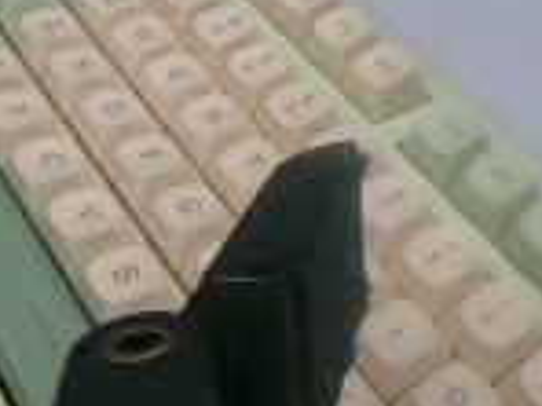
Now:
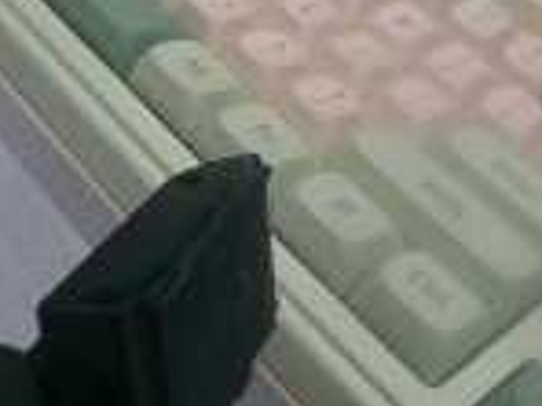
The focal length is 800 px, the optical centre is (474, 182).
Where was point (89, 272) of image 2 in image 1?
on the gripper
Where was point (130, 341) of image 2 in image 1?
on the gripper
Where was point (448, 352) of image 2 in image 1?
out of view
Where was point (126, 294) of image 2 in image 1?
on the gripper
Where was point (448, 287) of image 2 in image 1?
out of view
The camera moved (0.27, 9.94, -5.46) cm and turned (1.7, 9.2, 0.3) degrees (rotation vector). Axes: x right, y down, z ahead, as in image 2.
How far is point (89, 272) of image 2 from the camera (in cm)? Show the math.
In image 1: it moves with the camera, so can't triangulate
Depth by eye ~ 7.0 cm
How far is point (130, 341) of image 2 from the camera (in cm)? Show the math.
In image 1: it moves with the camera, so can't triangulate
Depth by eye ~ 6.5 cm
